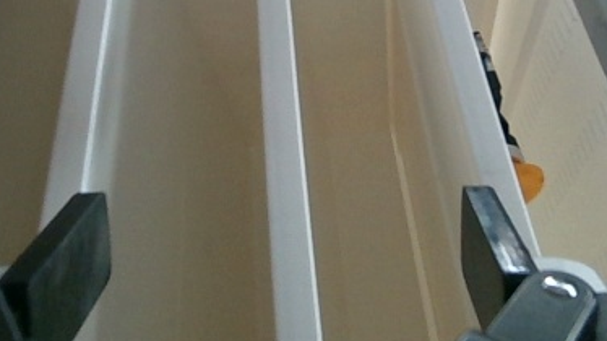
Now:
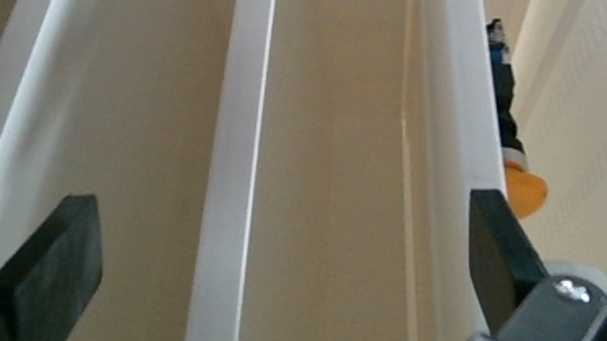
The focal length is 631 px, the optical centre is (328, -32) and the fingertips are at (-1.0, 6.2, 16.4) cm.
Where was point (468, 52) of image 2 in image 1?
[465, 68]
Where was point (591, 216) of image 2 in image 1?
[585, 194]
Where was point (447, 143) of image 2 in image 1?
[461, 148]
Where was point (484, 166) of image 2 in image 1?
[496, 163]
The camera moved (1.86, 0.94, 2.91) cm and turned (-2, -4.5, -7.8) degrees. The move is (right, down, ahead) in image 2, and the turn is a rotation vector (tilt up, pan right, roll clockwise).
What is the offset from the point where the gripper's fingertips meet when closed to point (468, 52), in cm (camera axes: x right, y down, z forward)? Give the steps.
Same point in image 1: (465, 68)
Lens distortion: small
Corrected for the turn = (465, 68) rotated by (2, 4.5, 7.8) degrees = (503, 69)
Shift in x = 503 - 468 = 35 px
Pixels from centre = 503 - 328 = 175 px
Depth = (focal length · move right - pixels from centre · move ahead) / shift = (631 · 1.86 - 175 · 2.91) / 35 = (1173.66 - 509.25) / 35 = 664.41 / 35 = 19.0 cm
Right of the camera = (x - centre x) · depth / focal length = (468 - 328) · 19.0 / 631 = 4.2 cm
Down from the camera = (y - centre y) · depth / focal length = (52 - (-32)) · 19.0 / 631 = 2.5 cm
Offset = (right, down, depth) - fingertips = (4.2, 2.5, 19.0) - (-1.0, 6.2, 16.4) = (5.2, -3.7, 2.6) cm
Would the fingertips close on that exact spot? no
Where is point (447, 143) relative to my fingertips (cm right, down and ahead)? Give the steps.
Same point in image 1: (461, 148)
Lens distortion: small
Corrected for the turn = (461, 148) rotated by (2, 4.5, 7.8) degrees = (487, 147)
Shift in x = 487 - 447 = 40 px
Pixels from centre = 487 - 328 = 159 px
Depth = (focal length · move right - pixels from centre · move ahead) / shift = (631 · 1.86 - 159 · 2.91) / 40 = (1173.66 - 462.69) / 40 = 710.97 / 40 = 17.8 cm
Right of the camera = (x - centre x) · depth / focal length = (447 - 328) · 17.8 / 631 = 3.4 cm
Down from the camera = (y - centre y) · depth / focal length = (143 - (-32)) · 17.8 / 631 = 4.9 cm
Offset = (right, down, depth) - fingertips = (3.4, 4.9, 17.8) - (-1.0, 6.2, 16.4) = (4.4, -1.3, 1.4) cm
Would the fingertips close on that exact spot? maybe
